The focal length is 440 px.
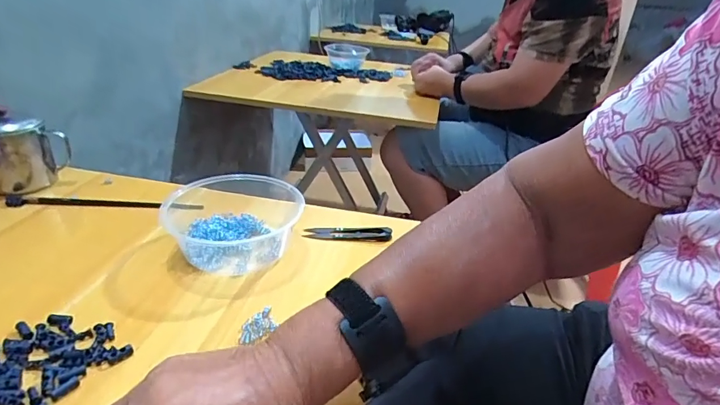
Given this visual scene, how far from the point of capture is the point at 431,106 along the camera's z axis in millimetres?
1128

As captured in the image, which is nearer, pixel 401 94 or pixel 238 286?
pixel 238 286

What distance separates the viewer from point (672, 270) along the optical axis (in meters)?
0.223

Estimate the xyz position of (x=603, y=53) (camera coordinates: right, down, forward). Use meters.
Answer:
(0.528, -0.324, 0.958)

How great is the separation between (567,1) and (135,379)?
0.945 meters

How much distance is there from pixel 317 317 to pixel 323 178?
1.329m

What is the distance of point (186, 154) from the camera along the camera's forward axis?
1.094 metres

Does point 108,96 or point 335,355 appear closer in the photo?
point 335,355

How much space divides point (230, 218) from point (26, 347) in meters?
0.223

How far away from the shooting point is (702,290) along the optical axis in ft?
0.657

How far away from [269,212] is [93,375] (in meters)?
0.298

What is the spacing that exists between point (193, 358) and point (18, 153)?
1.427ft

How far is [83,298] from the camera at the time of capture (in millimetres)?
394

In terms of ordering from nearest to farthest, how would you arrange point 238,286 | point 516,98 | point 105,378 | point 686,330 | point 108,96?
point 686,330 → point 105,378 → point 238,286 → point 108,96 → point 516,98

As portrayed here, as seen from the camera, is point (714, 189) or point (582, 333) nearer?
point (714, 189)

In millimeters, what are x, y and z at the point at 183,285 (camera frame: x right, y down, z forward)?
(-172, 81, 433)

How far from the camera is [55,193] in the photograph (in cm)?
56.8

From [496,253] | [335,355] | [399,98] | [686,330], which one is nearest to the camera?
[686,330]

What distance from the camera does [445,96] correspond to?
1125mm

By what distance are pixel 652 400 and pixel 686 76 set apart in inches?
6.72

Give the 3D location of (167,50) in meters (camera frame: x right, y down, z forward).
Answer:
(-0.425, -0.335, 0.975)

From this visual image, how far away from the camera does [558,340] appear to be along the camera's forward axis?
417 millimetres

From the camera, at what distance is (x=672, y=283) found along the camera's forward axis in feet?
0.716
